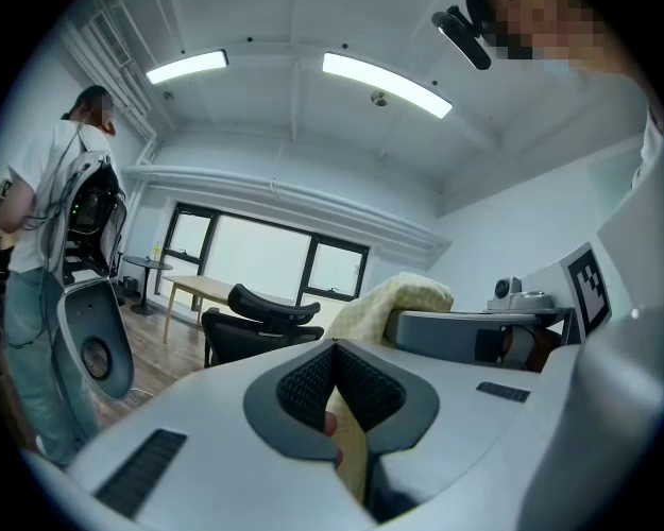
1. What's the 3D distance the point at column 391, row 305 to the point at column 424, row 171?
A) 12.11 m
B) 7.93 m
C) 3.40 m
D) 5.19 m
C)
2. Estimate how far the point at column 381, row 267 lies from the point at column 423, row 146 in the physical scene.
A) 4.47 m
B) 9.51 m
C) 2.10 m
C)
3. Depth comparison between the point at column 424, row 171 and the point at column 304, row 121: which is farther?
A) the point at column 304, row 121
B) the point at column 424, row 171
B)
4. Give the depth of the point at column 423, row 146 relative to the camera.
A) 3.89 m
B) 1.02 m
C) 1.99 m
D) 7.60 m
C)
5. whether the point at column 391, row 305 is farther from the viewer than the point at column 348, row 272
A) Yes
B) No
B)
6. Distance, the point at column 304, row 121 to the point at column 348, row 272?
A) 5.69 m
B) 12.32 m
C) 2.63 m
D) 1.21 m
C)
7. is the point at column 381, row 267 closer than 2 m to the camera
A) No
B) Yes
A)
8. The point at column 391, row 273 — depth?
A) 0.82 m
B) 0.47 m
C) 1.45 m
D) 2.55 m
D)
